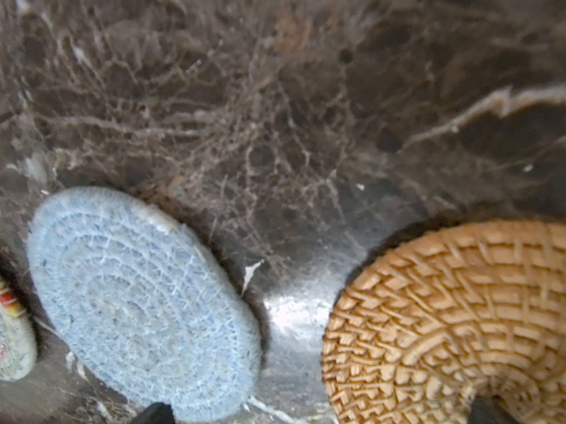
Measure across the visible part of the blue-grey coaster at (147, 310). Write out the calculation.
Physical size ~ 10.3 cm
Edges: (50, 197), (236, 410)
Size in the image = sqrt((236 - 50)**2 + (410 - 197)**2) = 283 px
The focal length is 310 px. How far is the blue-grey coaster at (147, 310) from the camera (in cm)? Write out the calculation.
Depth = focal length * physical size / size in the image = 310 * 10.3 / 283 = 11.3 cm
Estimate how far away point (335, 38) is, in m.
0.071
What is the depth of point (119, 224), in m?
0.106
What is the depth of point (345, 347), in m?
0.100
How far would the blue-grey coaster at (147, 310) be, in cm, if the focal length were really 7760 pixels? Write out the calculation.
Depth = focal length * physical size / size in the image = 7760 * 10.3 / 283 = 282.4 cm
